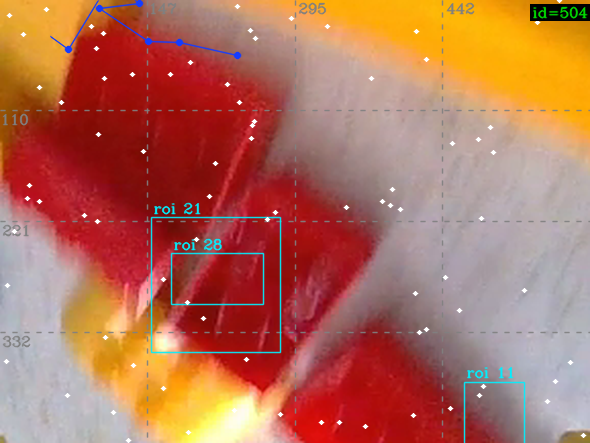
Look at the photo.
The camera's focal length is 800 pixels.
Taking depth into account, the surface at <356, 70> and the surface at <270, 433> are eleven centimetres apart.
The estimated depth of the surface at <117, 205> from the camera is nineteen centimetres.
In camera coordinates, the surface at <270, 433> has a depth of twenty-three centimetres.
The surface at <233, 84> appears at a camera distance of eighteen centimetres.
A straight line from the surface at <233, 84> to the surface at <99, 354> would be nine centimetres long.
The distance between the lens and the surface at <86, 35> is eighteen centimetres.
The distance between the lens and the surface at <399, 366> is twenty centimetres.
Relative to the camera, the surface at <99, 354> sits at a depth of twenty-two centimetres.
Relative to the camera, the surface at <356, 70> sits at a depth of nineteen centimetres.
